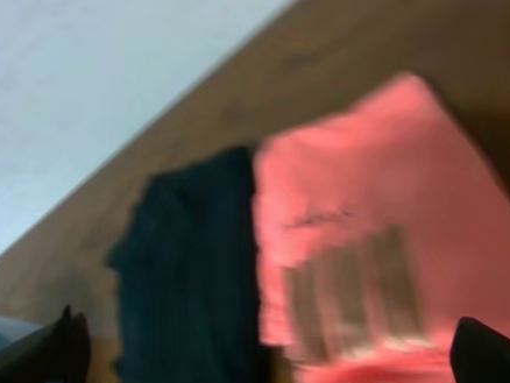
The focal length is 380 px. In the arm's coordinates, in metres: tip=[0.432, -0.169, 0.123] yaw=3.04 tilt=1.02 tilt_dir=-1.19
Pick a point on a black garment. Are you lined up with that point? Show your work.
Black garment: pixel (192, 366)
Where the gripper would land if lowered straight down: (396, 360)
Error right in the image ≈ -0.152 m
Error up in the image ≈ 0.001 m
Image right, in the arm's axes = (cos(yaw), sin(yaw)) = (cos(3.04), sin(3.04)) = (-0.995, 0.101)
Image up, in the arm's axes = (-sin(yaw), cos(yaw)) = (-0.101, -0.995)
Move = error right × image right + error up × image up = -0.152 × (-0.995, 0.101) + 0.001 × (-0.101, -0.995) = (0.151, -0.016) m
New position = tip + move = (0.432, -0.169) + (0.151, -0.016) = (0.583, -0.185) m
Distance to move = √(0.151² + (-0.016)²) = 0.152 m
Lined up (within 0.02 m)? 0.152 ≥ 0.02, so no
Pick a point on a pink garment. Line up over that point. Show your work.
Pink garment: pixel (375, 170)
Where the gripper would land if lowered straight down: (396, 360)
Error right in the image ≈ -0.002 m
Error up in the image ≈ 0.095 m
Image right, in the arm's axes = (cos(yaw), sin(yaw)) = (cos(3.04), sin(3.04)) = (-0.995, 0.101)
Image up, in the arm's axes = (-sin(yaw), cos(yaw)) = (-0.101, -0.995)
Move = error right × image right + error up × image up = -0.002 × (-0.995, 0.101) + 0.095 × (-0.101, -0.995) = (-0.008, -0.095) m
New position = tip + move = (0.432, -0.169) + (-0.008, -0.095) = (0.424, -0.264) m
Distance to move = √((-0.008)² + (-0.095)²) = 0.095 m
Lined up already (within 0.02 m)? 0.095 ≥ 0.02, so no
